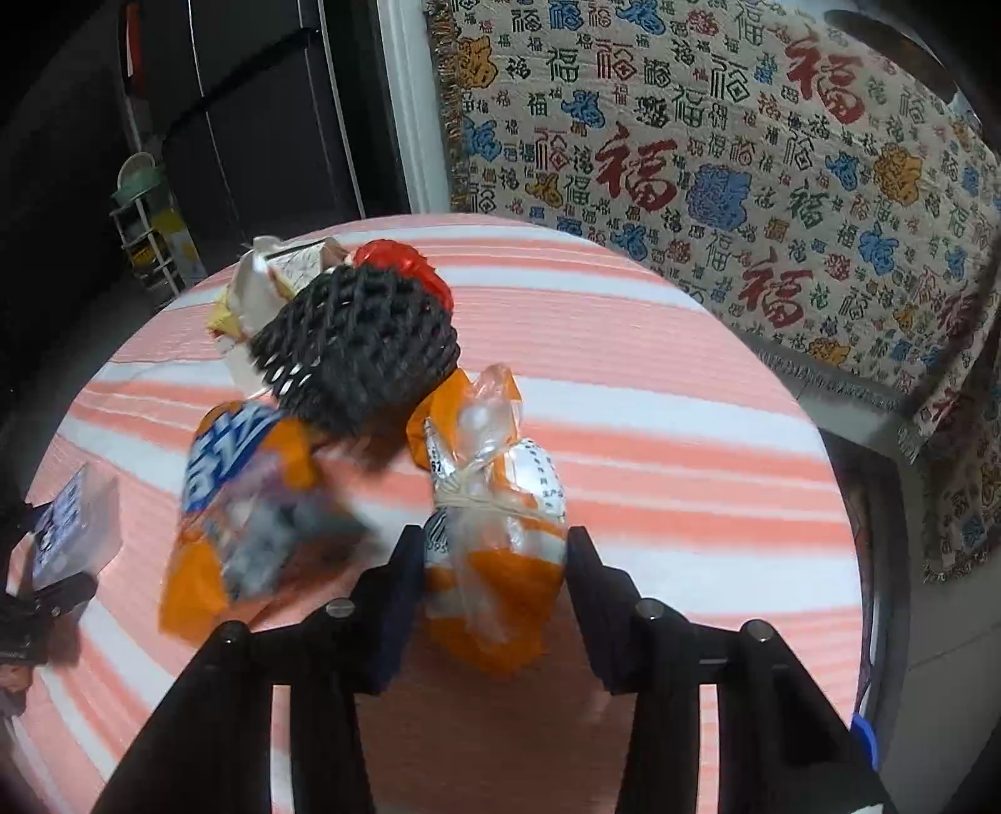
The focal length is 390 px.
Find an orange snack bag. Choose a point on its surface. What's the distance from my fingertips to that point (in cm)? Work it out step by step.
Where the fingertips would meet: pixel (496, 538), depth ≈ 12.9 cm
Orange snack bag: pixel (495, 555), depth ≈ 9.6 cm
Forward = object depth - fingertip depth = 9.6 - 12.9 = -3.3 cm
Right of the fingertips ≈ -0.1 cm
Down from the fingertips ≈ -0.5 cm
Distance = sqrt(forward^2 + right^2 + down^2) = sqrt((-3.3)^2 + (-0.1)^2 + (-0.5)^2) = 3.3 cm
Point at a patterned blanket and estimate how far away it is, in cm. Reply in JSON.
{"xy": [738, 145], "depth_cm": 31.0}
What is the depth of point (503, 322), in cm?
22.7
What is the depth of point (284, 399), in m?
0.115
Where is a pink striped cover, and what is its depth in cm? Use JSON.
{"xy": [696, 473], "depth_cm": 15.4}
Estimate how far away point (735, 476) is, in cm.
15.0
